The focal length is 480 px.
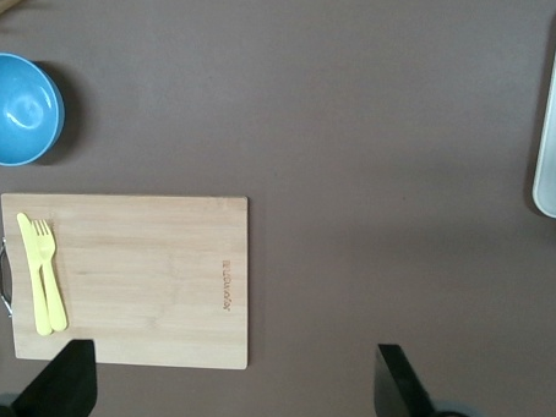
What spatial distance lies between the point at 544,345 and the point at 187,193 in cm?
51.7

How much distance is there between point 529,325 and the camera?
642 mm

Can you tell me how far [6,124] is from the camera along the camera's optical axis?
1.951ft

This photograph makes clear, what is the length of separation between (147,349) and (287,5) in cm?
49.1

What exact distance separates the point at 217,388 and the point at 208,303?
5.17 inches

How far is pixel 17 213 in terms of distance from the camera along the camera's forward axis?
0.63m

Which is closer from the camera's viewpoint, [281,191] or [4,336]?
[281,191]

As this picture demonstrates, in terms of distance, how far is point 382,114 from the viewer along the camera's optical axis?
59.4 centimetres

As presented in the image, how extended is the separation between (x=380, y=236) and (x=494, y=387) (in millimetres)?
266

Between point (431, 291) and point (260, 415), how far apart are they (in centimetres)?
29.7

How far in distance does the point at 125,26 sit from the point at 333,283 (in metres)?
0.43

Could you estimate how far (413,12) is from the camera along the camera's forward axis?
1.864 feet

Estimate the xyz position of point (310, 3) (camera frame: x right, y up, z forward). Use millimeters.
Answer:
(40, 251, 570)

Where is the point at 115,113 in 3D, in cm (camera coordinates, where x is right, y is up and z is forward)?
(-21.0, 12.4, 60.4)

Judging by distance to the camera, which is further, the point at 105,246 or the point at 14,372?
the point at 14,372

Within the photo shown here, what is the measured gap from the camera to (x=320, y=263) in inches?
25.00

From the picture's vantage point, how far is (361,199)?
61.7 centimetres

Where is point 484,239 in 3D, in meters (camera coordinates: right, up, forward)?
(0.267, -0.039, 0.621)

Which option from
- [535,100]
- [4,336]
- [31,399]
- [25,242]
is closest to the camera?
[31,399]

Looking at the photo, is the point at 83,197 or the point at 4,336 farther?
the point at 4,336

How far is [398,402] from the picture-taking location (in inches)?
4.93

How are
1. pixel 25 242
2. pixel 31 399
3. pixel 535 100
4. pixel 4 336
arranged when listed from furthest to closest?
1. pixel 4 336
2. pixel 25 242
3. pixel 535 100
4. pixel 31 399

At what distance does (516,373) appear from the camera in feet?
2.15
